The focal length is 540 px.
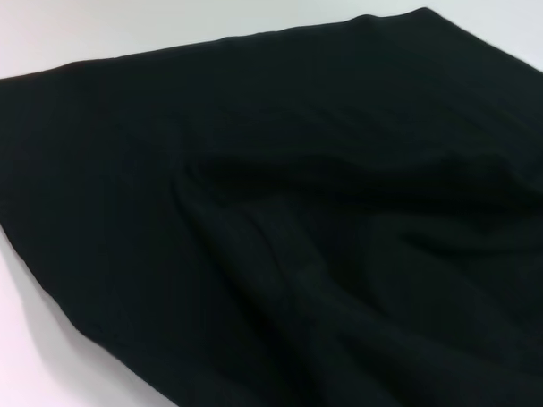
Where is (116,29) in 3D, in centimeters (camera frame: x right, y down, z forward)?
(-14.5, -16.4, 51.5)

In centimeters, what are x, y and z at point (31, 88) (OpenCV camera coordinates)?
(-17.4, -8.4, 39.7)

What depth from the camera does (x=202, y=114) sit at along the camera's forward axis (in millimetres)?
407

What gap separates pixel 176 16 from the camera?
22.07 inches

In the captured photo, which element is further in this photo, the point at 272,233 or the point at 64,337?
the point at 272,233

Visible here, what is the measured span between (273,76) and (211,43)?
72 mm

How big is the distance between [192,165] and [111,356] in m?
0.143

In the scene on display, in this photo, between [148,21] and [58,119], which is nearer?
[58,119]

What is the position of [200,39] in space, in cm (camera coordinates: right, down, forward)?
(-6.7, -15.6, 52.1)

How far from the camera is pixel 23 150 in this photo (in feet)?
1.126

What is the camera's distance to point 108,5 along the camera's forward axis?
0.558 metres

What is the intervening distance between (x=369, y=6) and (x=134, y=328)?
0.529m

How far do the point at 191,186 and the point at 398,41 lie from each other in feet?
1.110

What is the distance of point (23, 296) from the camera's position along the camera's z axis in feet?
0.883

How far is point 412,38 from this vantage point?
588 millimetres

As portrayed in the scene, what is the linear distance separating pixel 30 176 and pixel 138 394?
6.25 inches

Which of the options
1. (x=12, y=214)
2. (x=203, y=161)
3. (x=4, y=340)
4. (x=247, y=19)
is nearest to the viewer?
(x=4, y=340)

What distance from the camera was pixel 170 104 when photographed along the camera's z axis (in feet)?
1.349

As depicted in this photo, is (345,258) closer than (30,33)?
Yes

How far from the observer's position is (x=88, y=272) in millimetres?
285

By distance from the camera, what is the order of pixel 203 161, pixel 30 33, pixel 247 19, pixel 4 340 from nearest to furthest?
pixel 4 340, pixel 203 161, pixel 30 33, pixel 247 19

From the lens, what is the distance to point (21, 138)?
35.3 cm

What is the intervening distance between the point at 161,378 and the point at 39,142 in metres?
0.188
